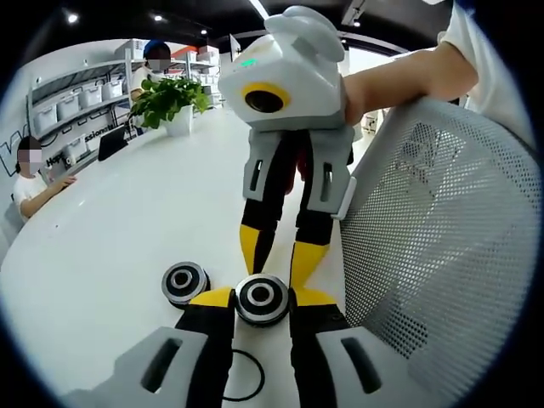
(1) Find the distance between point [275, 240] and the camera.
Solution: 7.5 in.
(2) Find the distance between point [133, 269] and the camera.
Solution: 6.0 in.
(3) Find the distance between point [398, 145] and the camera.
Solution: 6.4 in.
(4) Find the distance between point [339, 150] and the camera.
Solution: 4.4 in.
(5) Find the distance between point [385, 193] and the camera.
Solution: 6.6 in.
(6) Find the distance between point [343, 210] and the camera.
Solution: 4.5 in.
